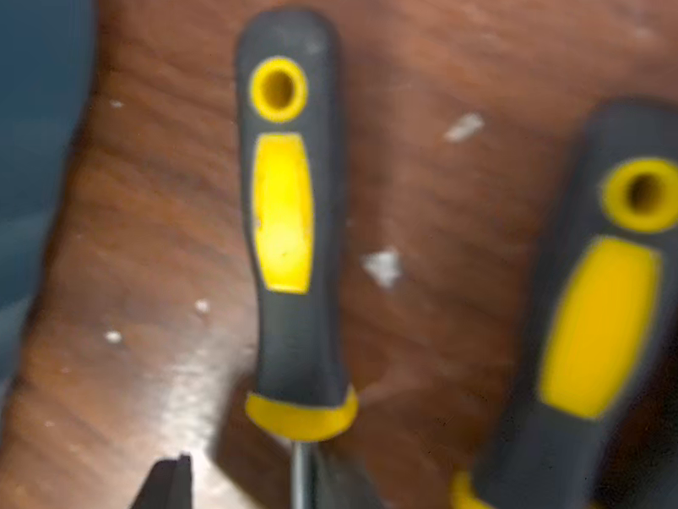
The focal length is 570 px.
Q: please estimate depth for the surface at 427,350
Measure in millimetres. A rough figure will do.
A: 103 mm.
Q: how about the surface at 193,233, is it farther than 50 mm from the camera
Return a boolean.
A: True
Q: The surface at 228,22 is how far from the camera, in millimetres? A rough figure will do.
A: 98 mm.
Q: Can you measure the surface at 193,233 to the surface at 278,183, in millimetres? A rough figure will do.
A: 26 mm.
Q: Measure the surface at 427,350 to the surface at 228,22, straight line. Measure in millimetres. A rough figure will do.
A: 64 mm.
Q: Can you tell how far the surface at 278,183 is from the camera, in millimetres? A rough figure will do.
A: 87 mm.
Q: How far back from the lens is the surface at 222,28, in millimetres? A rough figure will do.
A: 99 mm.
